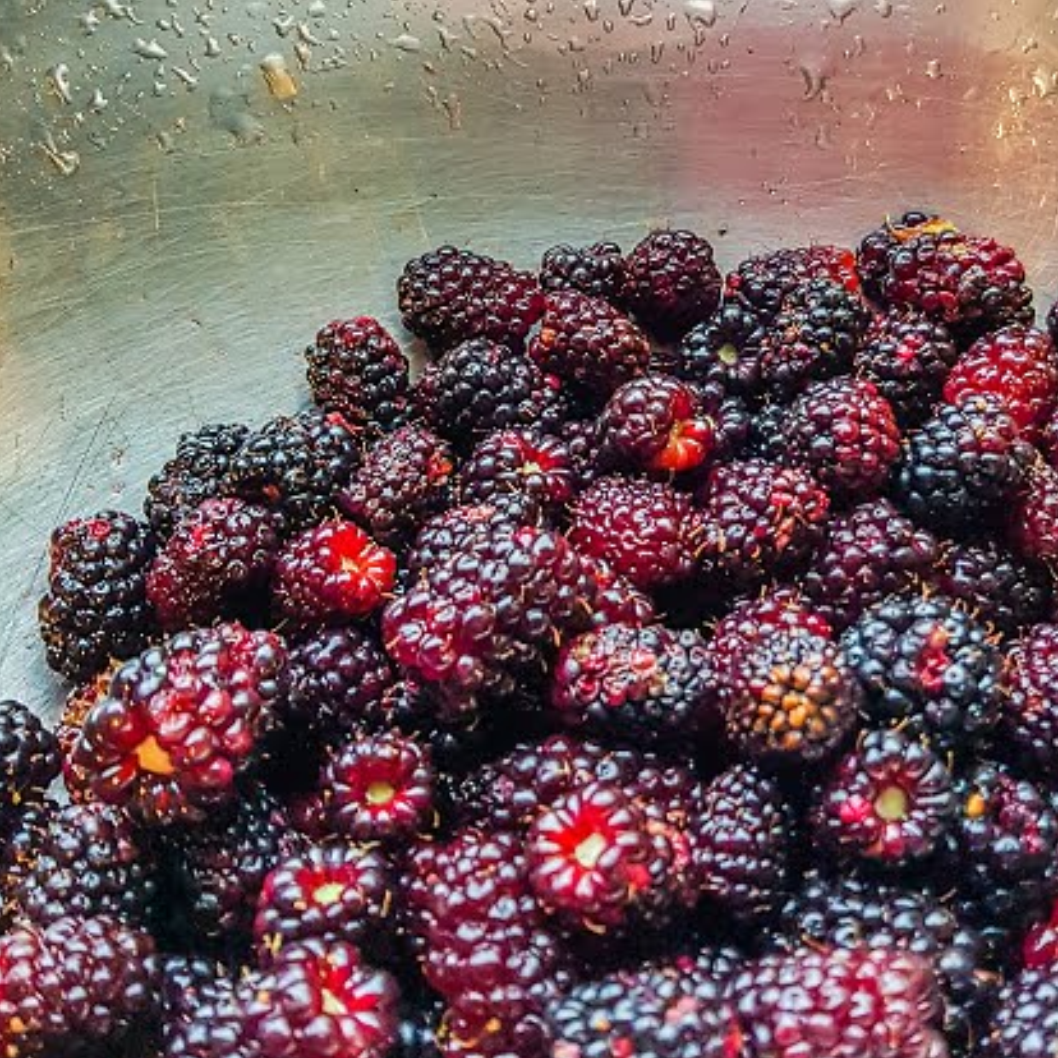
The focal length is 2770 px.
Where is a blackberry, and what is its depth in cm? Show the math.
Pixel: (842, 1031)
Edges: (739, 1018), (944, 1041)
Size in the image = sqrt((944 - 739)^2 + (1041 - 1018)^2) = 206 px
Real size ≈ 2.3 cm
Depth = focal length * real size / size in the image = 2770 * 2.3 / 206 = 30.9 cm
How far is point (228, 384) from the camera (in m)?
0.43
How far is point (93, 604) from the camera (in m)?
0.38
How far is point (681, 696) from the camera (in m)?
0.34
